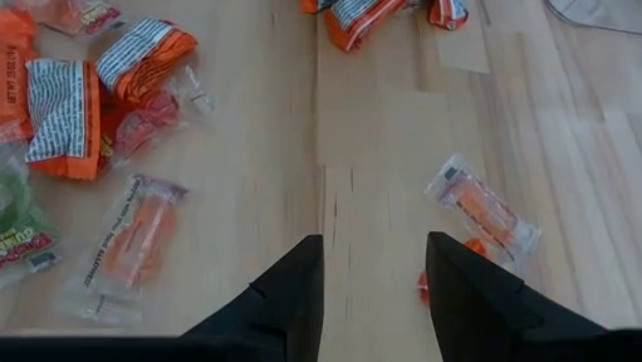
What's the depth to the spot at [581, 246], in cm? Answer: 25.9 centimetres
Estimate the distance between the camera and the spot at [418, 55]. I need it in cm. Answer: 29.8 centimetres
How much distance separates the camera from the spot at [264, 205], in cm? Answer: 22.4 centimetres
